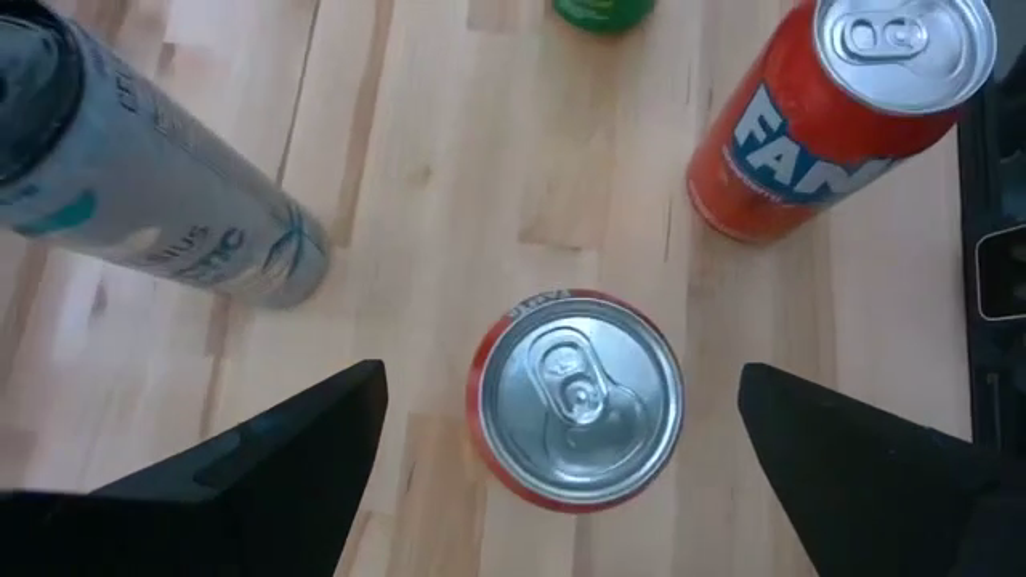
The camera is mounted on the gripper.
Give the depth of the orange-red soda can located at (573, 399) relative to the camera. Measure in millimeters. 138 millimeters.
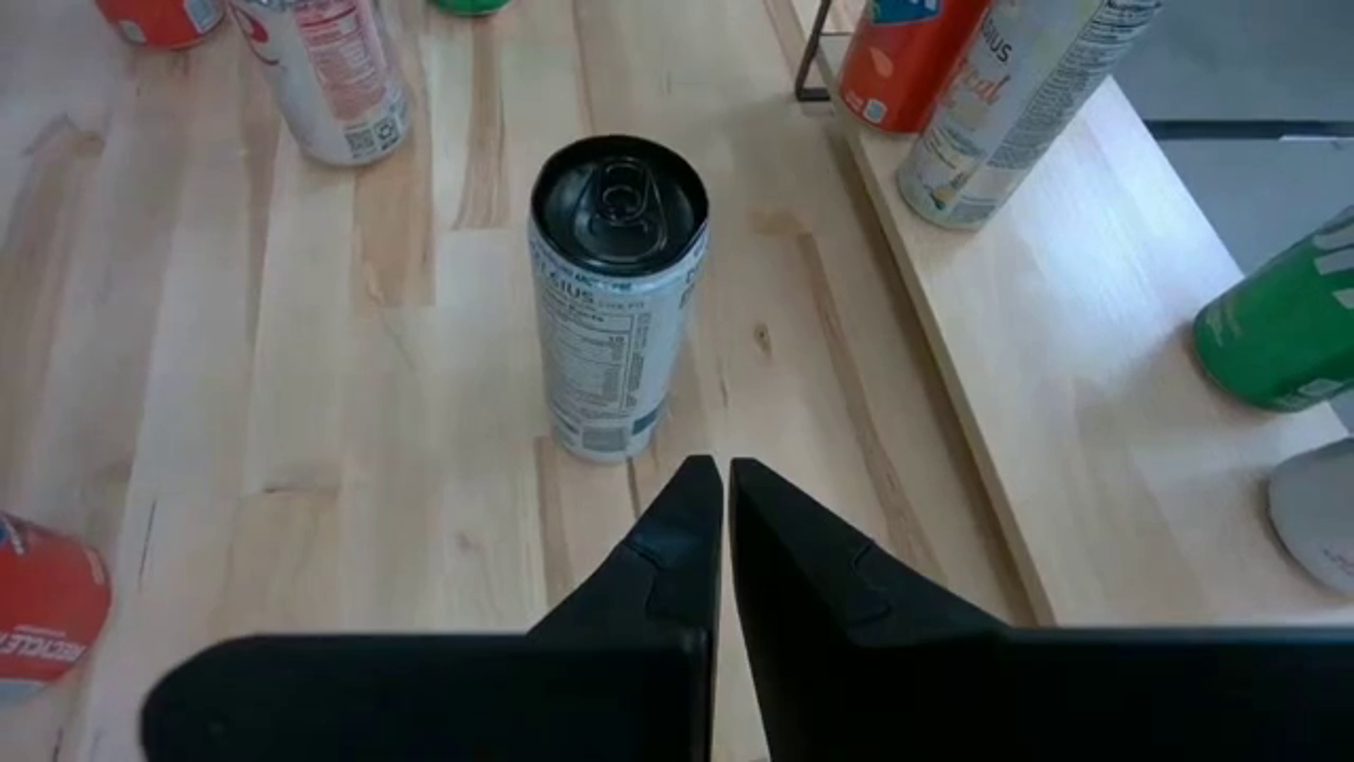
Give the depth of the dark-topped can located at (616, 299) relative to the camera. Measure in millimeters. 207 millimeters.
